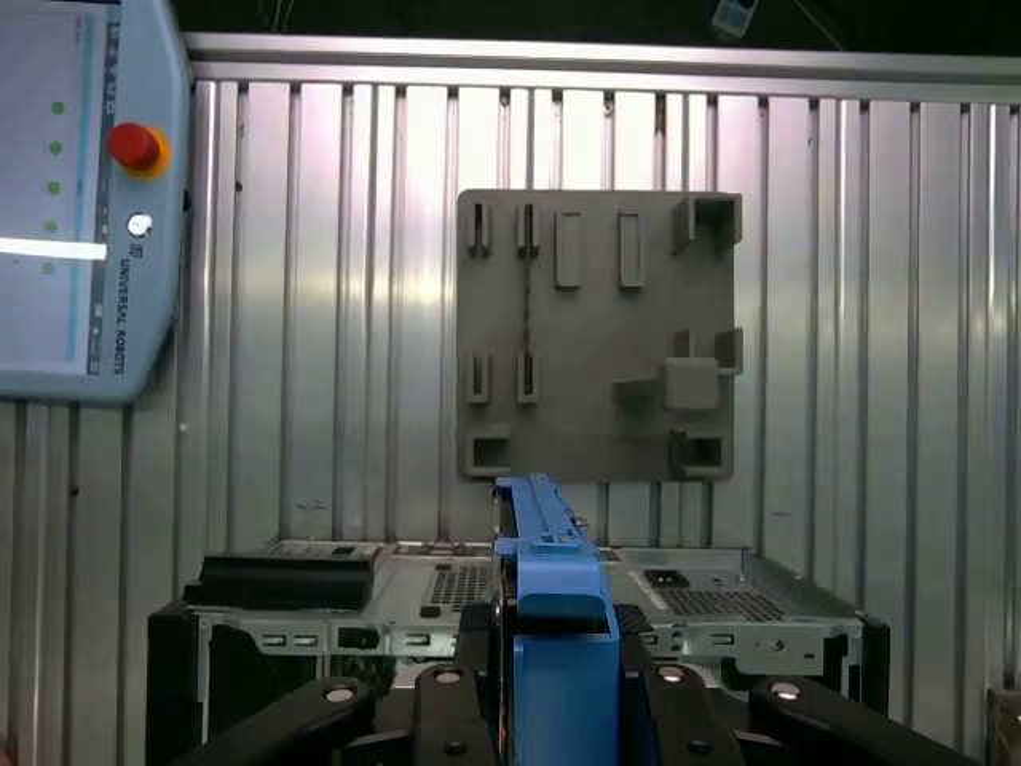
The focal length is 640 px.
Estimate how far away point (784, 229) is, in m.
0.49
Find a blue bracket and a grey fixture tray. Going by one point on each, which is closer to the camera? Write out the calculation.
Blue bracket: pixel (565, 669), depth ≈ 12.4 cm
Grey fixture tray: pixel (600, 339), depth ≈ 47.1 cm
Comparison: 12.4 < 47.1
Closer to the camera: blue bracket
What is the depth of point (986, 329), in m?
0.49
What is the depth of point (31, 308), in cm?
44.3
